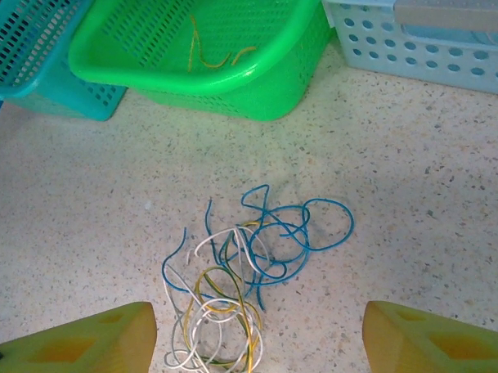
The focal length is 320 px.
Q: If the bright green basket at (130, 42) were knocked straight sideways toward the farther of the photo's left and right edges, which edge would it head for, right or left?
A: right
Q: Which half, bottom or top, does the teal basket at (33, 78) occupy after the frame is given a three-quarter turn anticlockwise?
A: top
